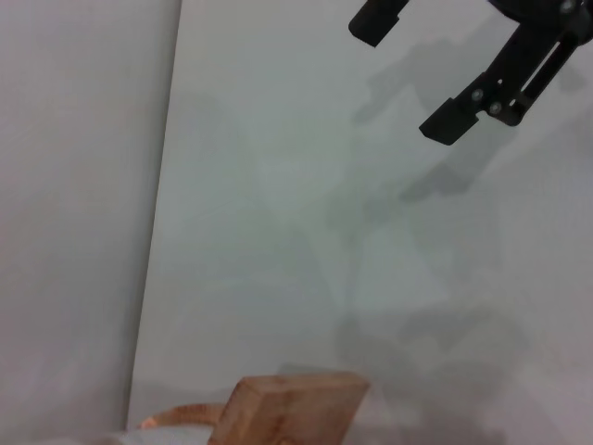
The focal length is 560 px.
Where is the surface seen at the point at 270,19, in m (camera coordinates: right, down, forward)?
(-0.016, -0.158, 0.436)

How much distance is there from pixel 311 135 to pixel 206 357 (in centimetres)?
17.3

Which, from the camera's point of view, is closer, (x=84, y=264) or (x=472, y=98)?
(x=472, y=98)

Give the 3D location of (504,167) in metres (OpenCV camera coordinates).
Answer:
(0.125, -0.034, 0.332)

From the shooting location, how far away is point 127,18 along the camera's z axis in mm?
457

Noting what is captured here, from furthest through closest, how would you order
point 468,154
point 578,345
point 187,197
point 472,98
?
1. point 187,197
2. point 468,154
3. point 578,345
4. point 472,98

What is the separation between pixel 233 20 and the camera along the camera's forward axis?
0.452 meters

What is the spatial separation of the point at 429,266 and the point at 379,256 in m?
0.032

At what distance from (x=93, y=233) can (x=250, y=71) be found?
172 mm

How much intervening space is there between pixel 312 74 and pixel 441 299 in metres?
0.185

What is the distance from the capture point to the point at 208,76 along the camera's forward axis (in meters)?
0.453

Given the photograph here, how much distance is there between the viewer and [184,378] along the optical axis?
40.4cm

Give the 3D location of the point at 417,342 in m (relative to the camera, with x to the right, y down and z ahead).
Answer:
(0.074, 0.069, 0.333)

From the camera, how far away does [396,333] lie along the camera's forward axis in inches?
13.41

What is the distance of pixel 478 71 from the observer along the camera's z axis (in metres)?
0.350

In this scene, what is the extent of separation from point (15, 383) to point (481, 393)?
11.55 inches

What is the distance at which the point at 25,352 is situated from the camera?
1.255 ft

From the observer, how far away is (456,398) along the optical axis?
317 millimetres

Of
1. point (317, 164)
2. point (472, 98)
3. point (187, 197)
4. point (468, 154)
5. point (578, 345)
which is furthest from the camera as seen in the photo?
point (187, 197)

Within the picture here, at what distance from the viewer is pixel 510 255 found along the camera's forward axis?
0.320 metres

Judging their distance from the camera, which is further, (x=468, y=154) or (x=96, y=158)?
(x=96, y=158)

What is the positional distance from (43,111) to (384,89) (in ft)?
0.769

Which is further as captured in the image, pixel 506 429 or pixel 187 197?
pixel 187 197
